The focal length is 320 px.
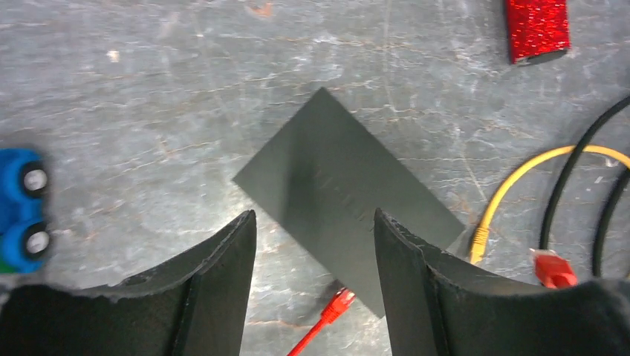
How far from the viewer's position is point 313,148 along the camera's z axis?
244mm

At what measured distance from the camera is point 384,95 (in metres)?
0.272

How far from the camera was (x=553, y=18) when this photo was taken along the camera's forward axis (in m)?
0.243

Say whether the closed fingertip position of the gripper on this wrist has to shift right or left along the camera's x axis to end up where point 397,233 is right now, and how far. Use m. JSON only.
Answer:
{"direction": "right", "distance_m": 0.029}

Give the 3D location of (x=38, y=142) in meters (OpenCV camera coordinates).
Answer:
(-0.227, -0.030, 0.256)

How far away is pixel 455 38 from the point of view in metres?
0.275

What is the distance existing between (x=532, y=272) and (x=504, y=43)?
0.204 metres

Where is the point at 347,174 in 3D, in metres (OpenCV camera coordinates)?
(0.021, -0.004, 0.246)

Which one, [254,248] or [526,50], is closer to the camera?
[254,248]

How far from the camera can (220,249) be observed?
0.097m

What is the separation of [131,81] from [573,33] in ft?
1.247

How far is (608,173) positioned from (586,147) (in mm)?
35

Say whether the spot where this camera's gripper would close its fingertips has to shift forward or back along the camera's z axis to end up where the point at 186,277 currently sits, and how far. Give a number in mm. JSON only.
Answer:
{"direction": "back", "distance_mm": 73}

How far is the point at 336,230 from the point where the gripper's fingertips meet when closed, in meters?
0.100

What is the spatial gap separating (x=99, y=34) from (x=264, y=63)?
0.133 metres

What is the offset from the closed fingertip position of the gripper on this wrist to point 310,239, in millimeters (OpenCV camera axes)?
(-6, 28, 96)

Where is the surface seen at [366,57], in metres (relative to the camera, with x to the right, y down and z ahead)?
(0.039, -0.103, 0.270)

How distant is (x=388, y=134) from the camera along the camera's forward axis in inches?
10.74

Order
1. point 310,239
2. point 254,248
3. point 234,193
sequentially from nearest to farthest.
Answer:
point 254,248 < point 310,239 < point 234,193

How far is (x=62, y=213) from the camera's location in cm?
25.9

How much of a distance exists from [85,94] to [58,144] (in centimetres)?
4.6

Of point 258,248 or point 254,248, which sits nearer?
point 254,248

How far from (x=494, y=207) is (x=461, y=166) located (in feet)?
0.147

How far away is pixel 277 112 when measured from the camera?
267mm

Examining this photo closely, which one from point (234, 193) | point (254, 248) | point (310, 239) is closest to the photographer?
point (254, 248)

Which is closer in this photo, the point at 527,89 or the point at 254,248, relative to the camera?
the point at 254,248

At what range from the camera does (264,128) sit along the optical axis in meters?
0.267
